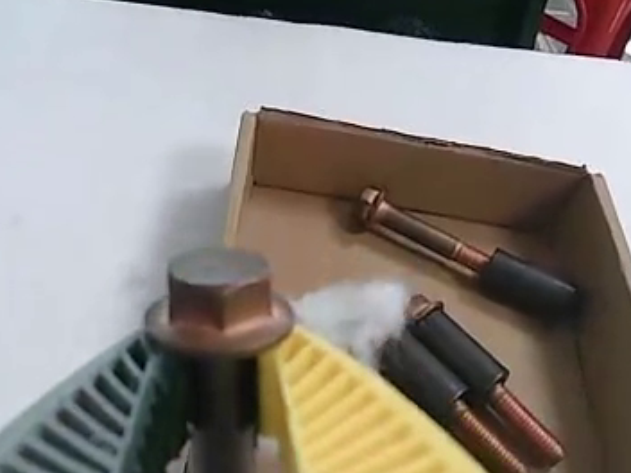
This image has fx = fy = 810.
[request] Not the pixel distance, the real one: how far is point (x=402, y=278) from the copper bolt seen at (x=221, y=414)? Round it.
[reply] About 0.23 m
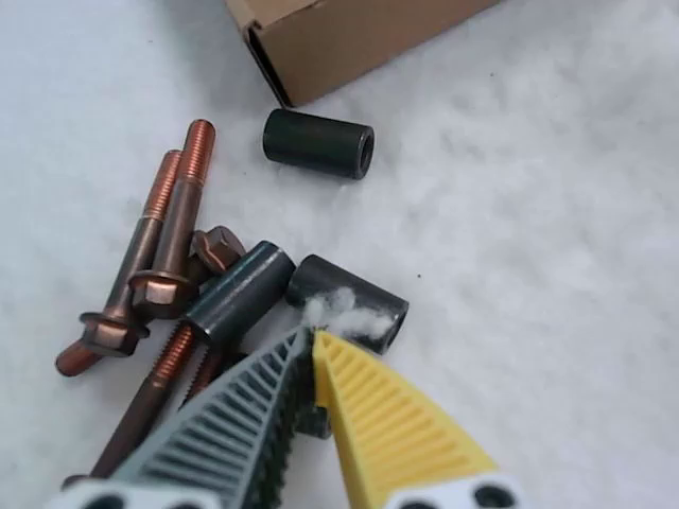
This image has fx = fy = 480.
[request] Not the pixel distance, the real one: how far is point (x=248, y=174) from the cardboard box seen at (x=340, y=36)? Round it.
[reply] About 0.06 m
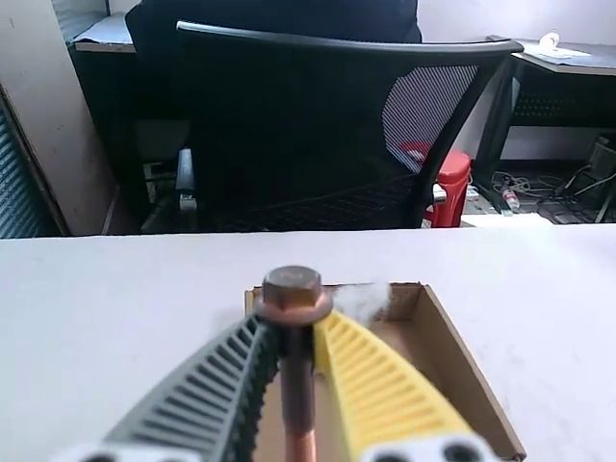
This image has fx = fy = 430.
[request] Not the pixel distance, the real one: how far is point (x=563, y=417) from point (x=277, y=134)? Round it.
[reply] About 0.53 m
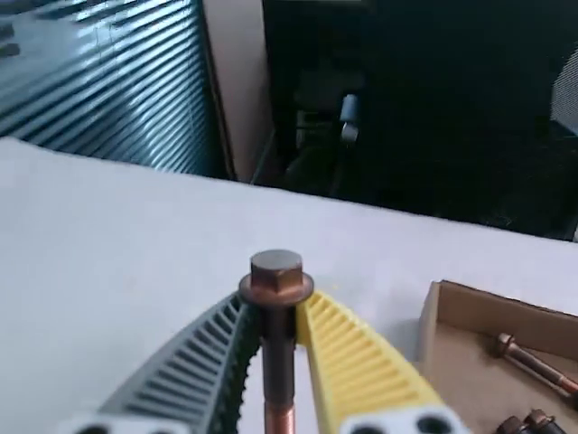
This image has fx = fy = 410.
[request] Not the pixel distance, the real one: how far is point (x=278, y=89) from the copper bolt seen at (x=275, y=276)? Round it.
[reply] About 1.72 m
